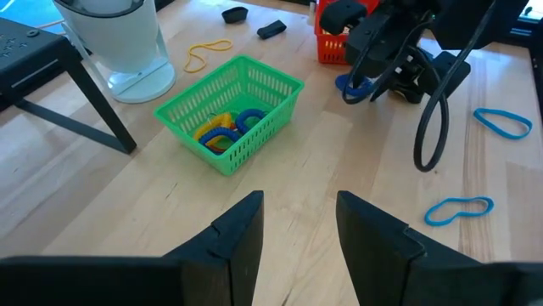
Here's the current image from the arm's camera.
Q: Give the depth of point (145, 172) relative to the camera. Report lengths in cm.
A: ~33.3 centimeters
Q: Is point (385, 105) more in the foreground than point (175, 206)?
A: no
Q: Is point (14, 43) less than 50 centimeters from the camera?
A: yes
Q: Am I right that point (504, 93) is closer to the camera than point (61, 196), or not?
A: no
